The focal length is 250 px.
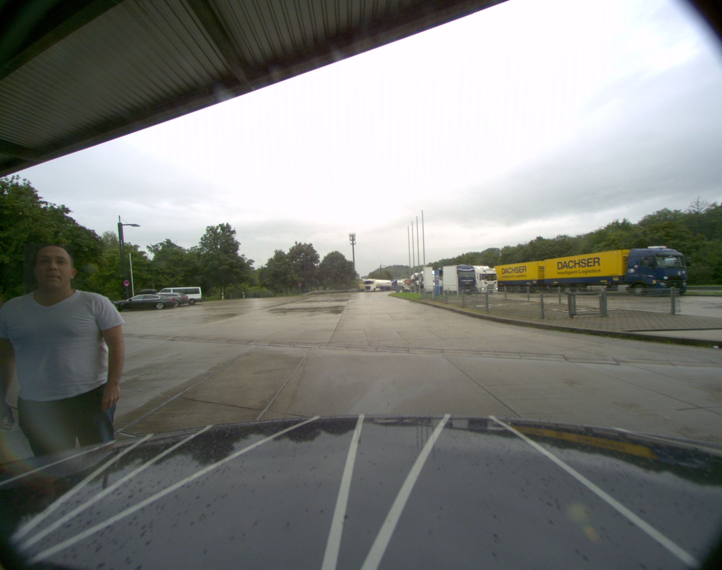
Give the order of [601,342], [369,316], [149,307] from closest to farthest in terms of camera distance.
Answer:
[601,342] < [369,316] < [149,307]

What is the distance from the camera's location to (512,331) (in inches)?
337

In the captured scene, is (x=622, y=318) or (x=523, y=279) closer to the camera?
(x=622, y=318)

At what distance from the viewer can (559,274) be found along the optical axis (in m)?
27.5

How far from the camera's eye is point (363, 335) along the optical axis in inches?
331

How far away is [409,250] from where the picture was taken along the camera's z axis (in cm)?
3656

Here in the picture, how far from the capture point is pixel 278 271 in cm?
5394

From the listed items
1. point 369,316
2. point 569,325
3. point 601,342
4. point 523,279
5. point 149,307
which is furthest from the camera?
point 523,279

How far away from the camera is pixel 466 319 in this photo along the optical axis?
11.3 meters

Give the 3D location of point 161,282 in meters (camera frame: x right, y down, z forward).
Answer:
(-29.21, -0.81, 36.85)

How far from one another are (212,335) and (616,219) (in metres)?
57.0

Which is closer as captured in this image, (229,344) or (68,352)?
(68,352)

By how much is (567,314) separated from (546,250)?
160 feet

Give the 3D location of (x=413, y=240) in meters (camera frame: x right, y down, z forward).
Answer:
(6.89, -6.30, 33.95)

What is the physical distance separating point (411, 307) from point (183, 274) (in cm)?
3787

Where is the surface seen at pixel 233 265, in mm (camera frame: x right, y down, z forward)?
(-21493, -3712, 42167)

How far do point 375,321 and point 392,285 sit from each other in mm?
68815

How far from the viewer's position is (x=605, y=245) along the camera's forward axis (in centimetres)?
3767

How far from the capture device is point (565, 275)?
26924mm

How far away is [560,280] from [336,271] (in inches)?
1800

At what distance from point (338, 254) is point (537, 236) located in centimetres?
4519

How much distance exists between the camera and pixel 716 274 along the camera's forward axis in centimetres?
3054

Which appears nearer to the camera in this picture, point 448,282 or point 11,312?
point 11,312
